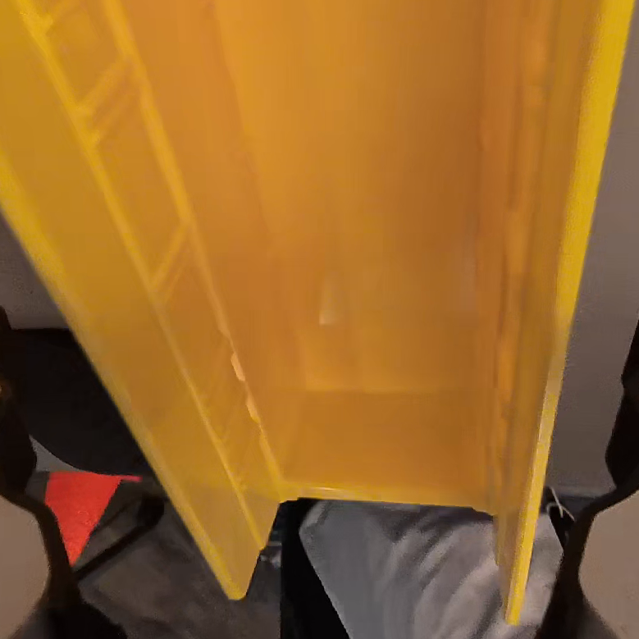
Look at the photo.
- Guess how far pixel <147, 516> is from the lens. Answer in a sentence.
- Pixel <147, 516> is at a depth of 238.3 cm.
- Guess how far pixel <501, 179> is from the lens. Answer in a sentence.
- Pixel <501, 179> is at a depth of 17.3 cm.
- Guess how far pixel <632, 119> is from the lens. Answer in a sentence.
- Pixel <632, 119> is at a depth of 26.9 cm.
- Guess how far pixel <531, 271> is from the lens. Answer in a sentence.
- Pixel <531, 271> is at a depth of 14.1 cm.
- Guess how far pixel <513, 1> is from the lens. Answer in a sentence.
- Pixel <513, 1> is at a depth of 14.3 cm.
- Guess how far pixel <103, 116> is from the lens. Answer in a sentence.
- Pixel <103, 116> is at a depth of 13.7 cm.
